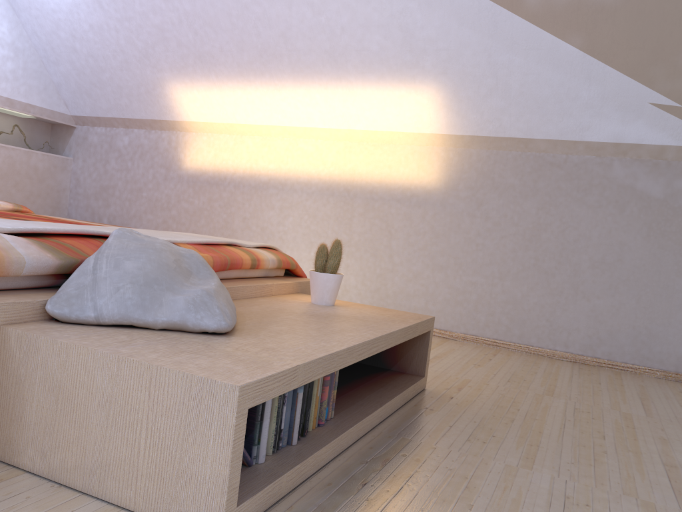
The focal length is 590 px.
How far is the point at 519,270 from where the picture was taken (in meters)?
3.68

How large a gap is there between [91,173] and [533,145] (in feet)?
11.9

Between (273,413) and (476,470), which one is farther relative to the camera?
(476,470)

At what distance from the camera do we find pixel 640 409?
2.58 metres

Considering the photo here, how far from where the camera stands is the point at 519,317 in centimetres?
368

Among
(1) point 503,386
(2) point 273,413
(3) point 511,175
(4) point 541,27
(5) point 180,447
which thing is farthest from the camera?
(3) point 511,175

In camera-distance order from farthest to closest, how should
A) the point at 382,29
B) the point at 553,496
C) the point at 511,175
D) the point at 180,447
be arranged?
the point at 511,175, the point at 382,29, the point at 553,496, the point at 180,447

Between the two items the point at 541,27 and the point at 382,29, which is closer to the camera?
the point at 541,27

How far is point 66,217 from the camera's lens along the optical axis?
517 centimetres

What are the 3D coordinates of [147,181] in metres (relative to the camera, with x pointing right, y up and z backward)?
(-1.58, 0.61, -4.83)

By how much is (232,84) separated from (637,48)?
2.56 metres

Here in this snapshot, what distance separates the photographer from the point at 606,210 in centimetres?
349

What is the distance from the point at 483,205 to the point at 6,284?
9.53 feet

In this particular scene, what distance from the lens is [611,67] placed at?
10.3 ft

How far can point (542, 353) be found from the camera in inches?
142

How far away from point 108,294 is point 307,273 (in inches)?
110

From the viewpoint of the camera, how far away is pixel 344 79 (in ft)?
12.5

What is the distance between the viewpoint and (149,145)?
15.8 feet

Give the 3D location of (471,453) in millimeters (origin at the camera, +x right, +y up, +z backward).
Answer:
(392, -591, -1768)

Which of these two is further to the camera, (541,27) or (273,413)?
(541,27)

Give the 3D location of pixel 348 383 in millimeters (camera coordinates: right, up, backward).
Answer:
(28, -471, -2194)

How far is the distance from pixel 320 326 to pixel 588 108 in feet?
7.63

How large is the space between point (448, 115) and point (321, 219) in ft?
3.76
